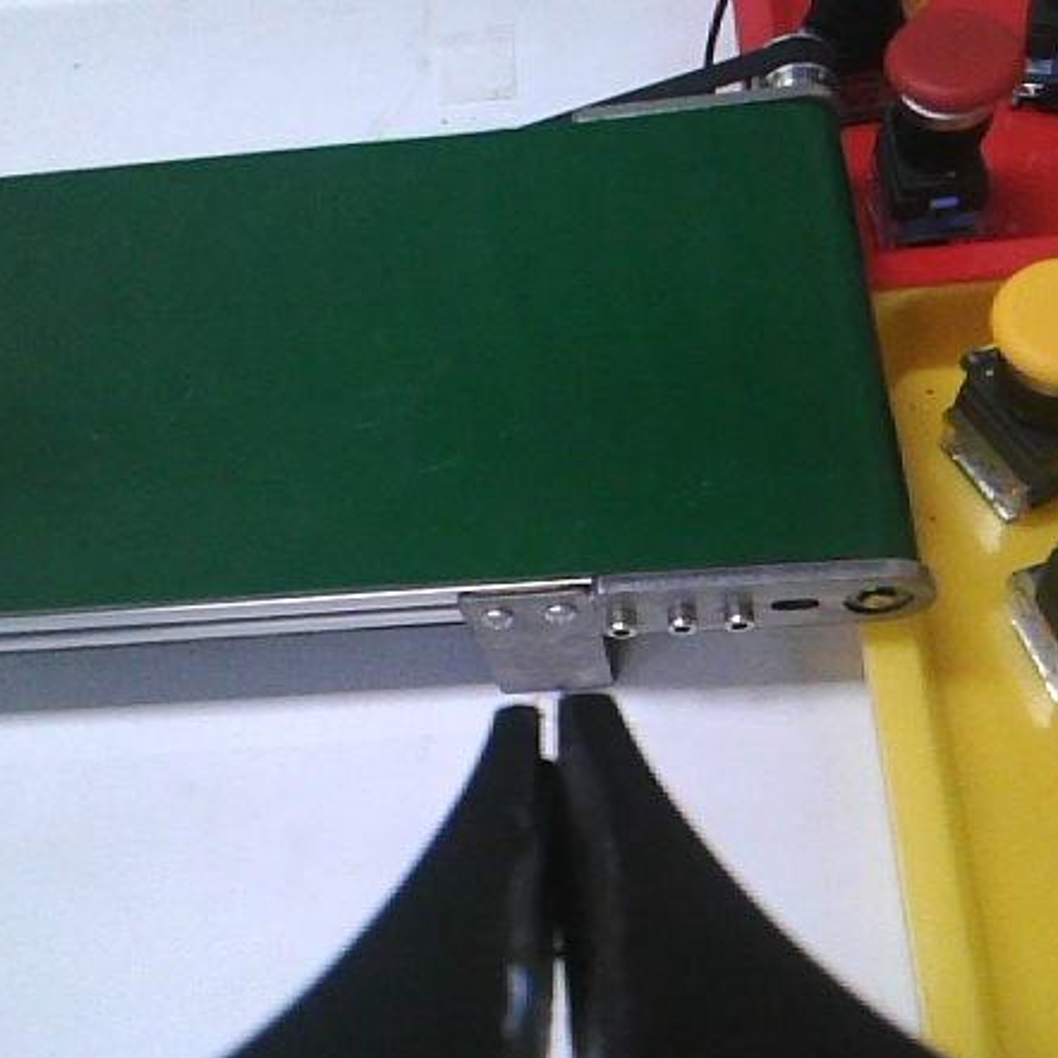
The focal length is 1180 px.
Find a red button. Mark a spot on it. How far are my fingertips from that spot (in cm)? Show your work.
Where the fingertips would meet: pixel (575, 793), depth ≈ 11.7 cm
Red button: pixel (953, 61), depth ≈ 33.6 cm
Ahead = object depth - fingertip depth = 33.6 - 11.7 = 21.9 cm
Right of the fingertips ≈ 11.3 cm
Down from the fingertips ≈ -14.8 cm
Total distance = √(ahead² + right² + down²) = √(21.9² + 11.3² + (-14.8)²) = 28.7 cm
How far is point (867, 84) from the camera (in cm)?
41.2
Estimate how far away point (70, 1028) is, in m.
0.319
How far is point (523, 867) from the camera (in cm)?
8.2
